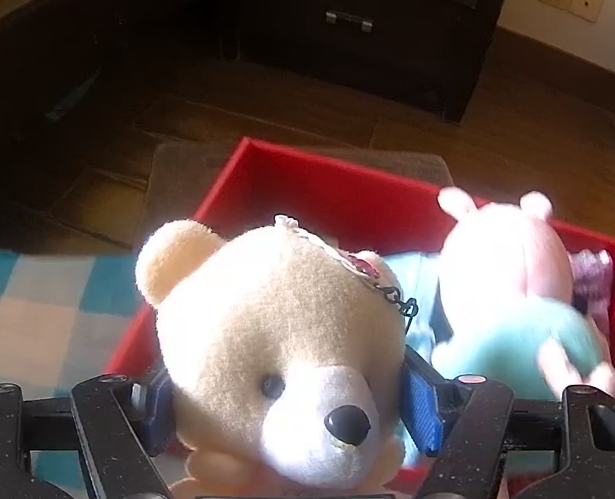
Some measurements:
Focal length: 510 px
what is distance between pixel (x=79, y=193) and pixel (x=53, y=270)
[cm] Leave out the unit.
46.6
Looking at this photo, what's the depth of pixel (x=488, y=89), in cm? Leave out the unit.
113.7
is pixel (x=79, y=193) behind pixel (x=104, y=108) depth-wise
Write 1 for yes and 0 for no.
0
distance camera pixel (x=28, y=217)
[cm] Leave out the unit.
68.3
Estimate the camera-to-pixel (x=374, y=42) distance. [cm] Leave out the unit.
93.4
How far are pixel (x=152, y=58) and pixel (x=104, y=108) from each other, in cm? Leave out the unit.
21.3
